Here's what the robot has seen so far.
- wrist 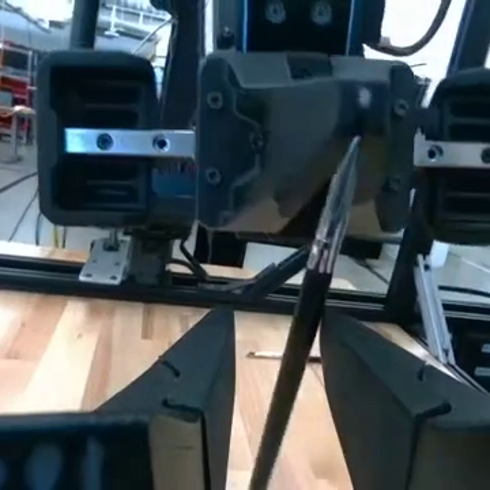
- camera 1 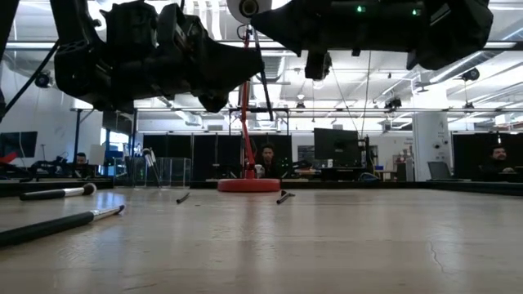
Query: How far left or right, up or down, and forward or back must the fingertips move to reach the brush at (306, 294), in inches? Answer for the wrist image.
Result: 0.2 in right, then 0.3 in up, then 0.1 in forward
